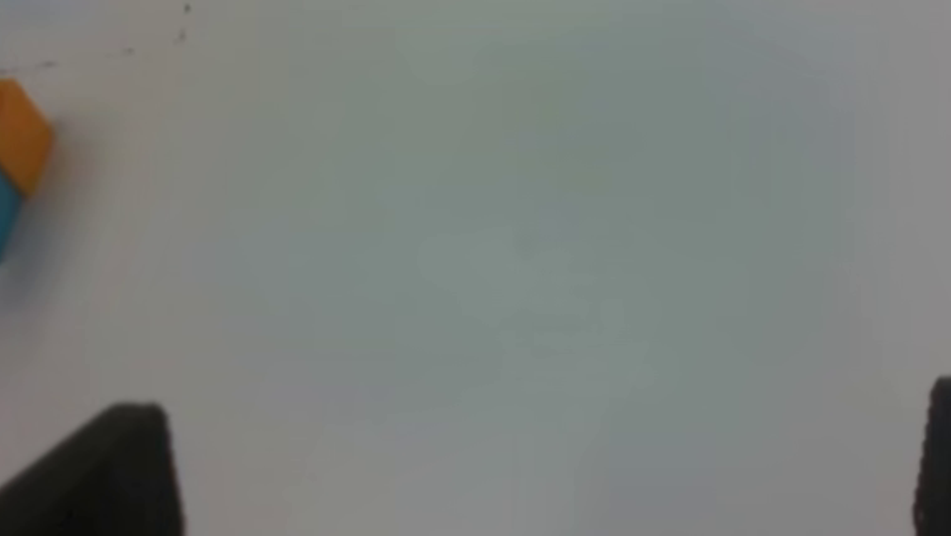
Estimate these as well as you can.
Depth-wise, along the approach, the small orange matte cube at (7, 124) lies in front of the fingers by 31 cm.
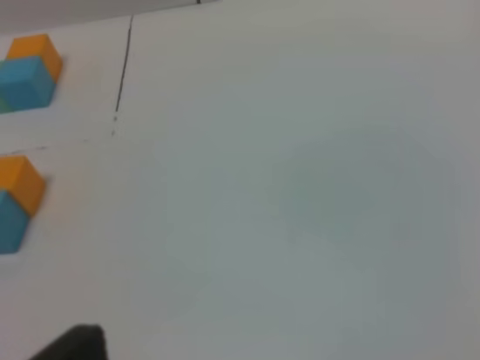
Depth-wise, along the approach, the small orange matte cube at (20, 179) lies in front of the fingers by 30 cm.
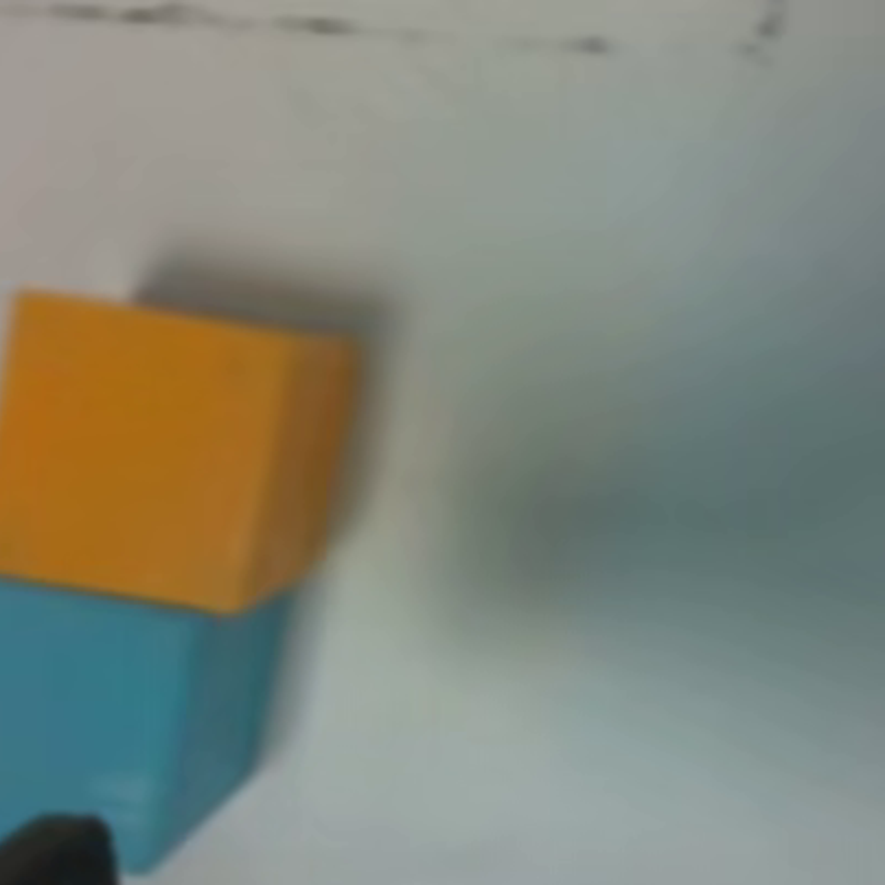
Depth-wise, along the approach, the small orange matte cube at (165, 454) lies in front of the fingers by 8 cm.
